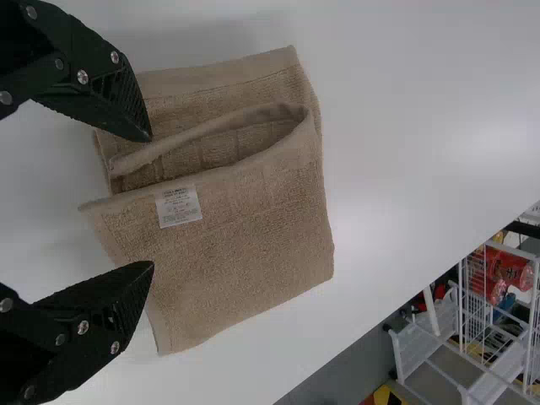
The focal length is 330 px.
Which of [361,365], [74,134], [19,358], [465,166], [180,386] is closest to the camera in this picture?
[19,358]

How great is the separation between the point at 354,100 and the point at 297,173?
5.46 inches

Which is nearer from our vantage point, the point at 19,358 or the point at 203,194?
the point at 19,358

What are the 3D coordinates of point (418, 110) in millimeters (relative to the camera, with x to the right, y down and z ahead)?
(179, -111, 408)

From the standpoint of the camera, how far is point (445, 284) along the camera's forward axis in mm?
1791

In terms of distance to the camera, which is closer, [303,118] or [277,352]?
[303,118]

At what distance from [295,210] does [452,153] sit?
0.989 feet

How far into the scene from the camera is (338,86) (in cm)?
34.1

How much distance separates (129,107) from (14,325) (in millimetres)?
95

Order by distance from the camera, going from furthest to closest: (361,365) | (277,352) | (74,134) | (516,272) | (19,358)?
(361,365), (516,272), (277,352), (74,134), (19,358)

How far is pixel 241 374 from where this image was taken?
13.95 inches

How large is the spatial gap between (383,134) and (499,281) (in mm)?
1316

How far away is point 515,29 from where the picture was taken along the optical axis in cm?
46.9

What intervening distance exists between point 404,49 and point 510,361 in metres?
1.908

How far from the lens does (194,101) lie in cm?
24.8

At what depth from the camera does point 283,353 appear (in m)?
0.379

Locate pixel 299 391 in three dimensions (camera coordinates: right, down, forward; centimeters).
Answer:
(12.8, 94.2, 161.9)

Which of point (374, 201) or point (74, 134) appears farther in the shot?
point (374, 201)

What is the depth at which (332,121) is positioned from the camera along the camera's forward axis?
0.346 metres

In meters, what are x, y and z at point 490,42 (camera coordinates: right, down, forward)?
(0.296, -0.216, 0.449)

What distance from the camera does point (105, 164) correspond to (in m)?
0.229

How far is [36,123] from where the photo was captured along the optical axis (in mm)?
220

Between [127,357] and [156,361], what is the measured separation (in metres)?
0.027
